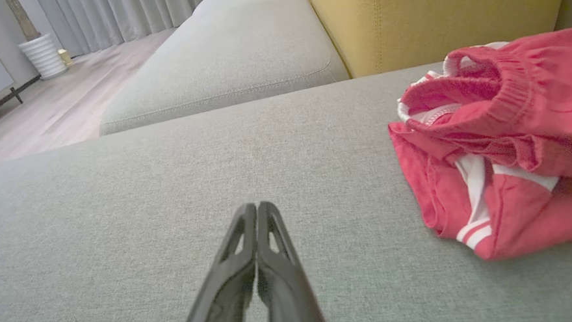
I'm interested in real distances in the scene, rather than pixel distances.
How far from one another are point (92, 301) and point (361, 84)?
15.24 inches

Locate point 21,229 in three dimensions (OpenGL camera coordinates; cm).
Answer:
(-28.6, -7.3, -31.0)

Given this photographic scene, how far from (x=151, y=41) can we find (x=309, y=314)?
368.4cm

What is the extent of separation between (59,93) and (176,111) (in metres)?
2.376

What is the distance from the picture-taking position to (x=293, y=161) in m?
0.308

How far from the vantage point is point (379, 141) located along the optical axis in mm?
310

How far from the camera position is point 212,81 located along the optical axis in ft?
2.182

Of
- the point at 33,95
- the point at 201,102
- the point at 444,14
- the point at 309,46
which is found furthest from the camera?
the point at 33,95

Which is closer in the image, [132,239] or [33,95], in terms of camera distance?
[132,239]

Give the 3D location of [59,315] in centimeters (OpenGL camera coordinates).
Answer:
(-17.3, -11.8, -21.8)

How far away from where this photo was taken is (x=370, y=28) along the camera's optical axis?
0.570 meters

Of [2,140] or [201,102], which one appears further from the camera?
[2,140]

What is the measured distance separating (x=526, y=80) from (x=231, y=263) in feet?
0.671

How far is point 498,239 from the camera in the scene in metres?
0.178

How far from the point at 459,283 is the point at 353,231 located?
0.229ft

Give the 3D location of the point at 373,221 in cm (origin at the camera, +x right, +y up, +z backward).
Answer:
(6.2, -4.4, -23.5)

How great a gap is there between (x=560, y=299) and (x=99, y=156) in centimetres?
48.1

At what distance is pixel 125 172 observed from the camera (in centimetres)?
36.0

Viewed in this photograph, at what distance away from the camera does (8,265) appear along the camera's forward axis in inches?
10.67

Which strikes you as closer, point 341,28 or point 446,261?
point 446,261

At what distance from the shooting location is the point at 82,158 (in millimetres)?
427

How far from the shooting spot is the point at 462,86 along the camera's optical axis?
24.5cm

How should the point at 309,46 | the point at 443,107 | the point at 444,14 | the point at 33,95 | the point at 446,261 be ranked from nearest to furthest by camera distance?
the point at 446,261, the point at 443,107, the point at 444,14, the point at 309,46, the point at 33,95
